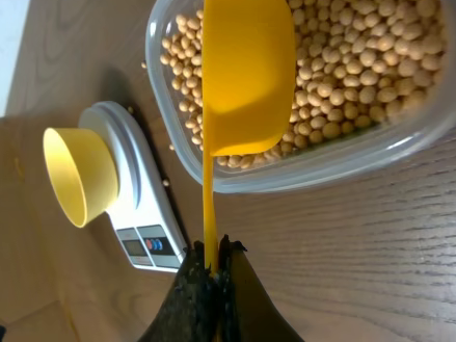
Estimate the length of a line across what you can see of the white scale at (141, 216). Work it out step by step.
Physical size ≈ 21.4 cm
Opposite edges: (99, 103), (162, 271)
Size in the image = √((162 − 99)² + (271 − 103)²) = 179 px
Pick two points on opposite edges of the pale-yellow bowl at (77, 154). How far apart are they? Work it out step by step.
Physical size ≈ 9.9 cm
Opposite edges: (65, 129), (98, 214)
Size in the image = √((98 − 65)² + (214 − 129)²) = 91 px
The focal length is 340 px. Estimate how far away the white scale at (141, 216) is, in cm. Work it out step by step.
Distance = focal length × physical size ÷ size in the image = 340 × 21.4 ÷ 179 = 40.6 cm
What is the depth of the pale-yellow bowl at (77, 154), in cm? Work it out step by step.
Distance = focal length × physical size ÷ size in the image = 340 × 9.9 ÷ 91 = 37.0 cm
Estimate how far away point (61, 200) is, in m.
0.428
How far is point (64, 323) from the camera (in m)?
1.050
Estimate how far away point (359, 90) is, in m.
0.144
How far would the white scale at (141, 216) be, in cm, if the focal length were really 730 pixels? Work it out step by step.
Distance = focal length × physical size ÷ size in the image = 730 × 21.4 ÷ 179 = 87.3 cm
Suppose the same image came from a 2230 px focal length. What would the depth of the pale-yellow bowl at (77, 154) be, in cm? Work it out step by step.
Distance = focal length × physical size ÷ size in the image = 2230 × 9.9 ÷ 91 = 242.6 cm
